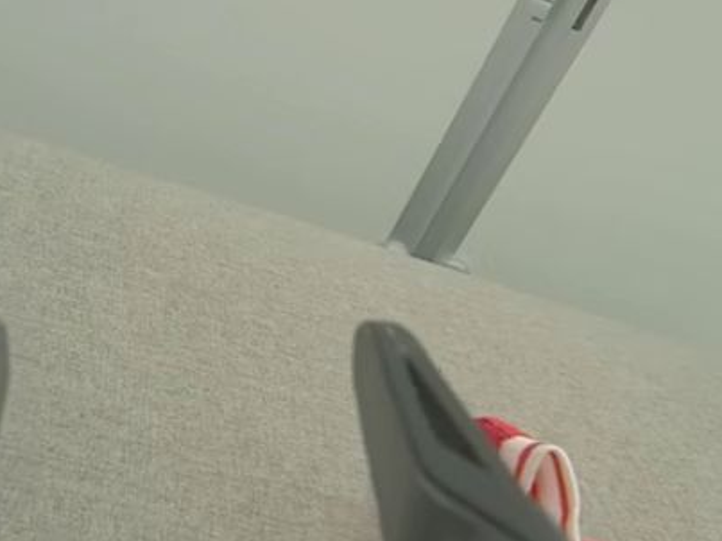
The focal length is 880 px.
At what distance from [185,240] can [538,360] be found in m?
0.179

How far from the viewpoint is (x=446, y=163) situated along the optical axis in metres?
0.814

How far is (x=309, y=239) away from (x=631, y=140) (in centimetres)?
46.7

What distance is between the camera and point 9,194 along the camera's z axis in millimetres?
363

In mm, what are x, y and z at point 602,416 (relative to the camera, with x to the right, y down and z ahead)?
(106, 66, 425)

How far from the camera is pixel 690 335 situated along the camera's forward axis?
0.961 m

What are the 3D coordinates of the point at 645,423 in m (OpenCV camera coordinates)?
(0.128, 0.071, 0.438)

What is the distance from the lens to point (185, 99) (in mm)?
733

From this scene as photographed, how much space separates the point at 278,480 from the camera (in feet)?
0.931

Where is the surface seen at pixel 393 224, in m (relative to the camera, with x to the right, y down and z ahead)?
(0.029, -0.042, 0.837)

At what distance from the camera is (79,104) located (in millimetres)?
715

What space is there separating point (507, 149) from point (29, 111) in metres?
0.417

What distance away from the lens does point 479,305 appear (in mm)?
484

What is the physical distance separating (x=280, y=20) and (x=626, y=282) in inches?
16.84

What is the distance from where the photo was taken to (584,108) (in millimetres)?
816

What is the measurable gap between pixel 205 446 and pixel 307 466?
3.6cm

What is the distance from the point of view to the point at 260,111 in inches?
29.61
